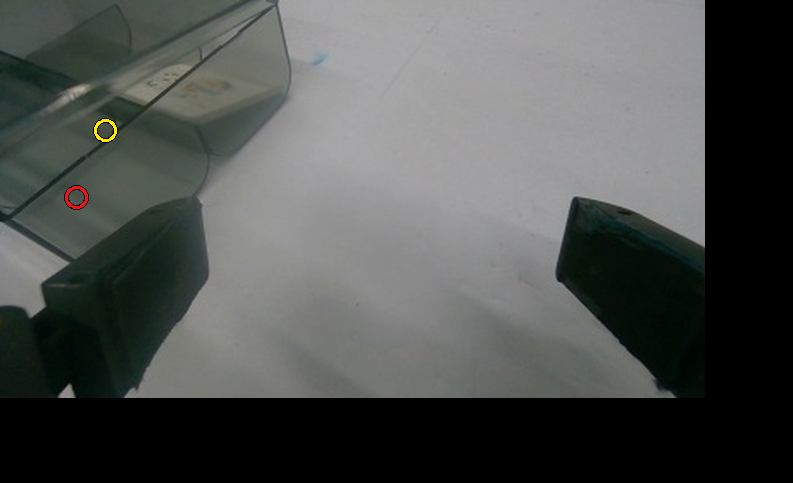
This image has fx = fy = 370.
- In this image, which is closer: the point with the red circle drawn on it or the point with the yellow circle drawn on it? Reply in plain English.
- Looks like the point with the red circle drawn on it.
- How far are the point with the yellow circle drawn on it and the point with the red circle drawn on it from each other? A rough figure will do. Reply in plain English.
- That's roughly 0.08 meters.
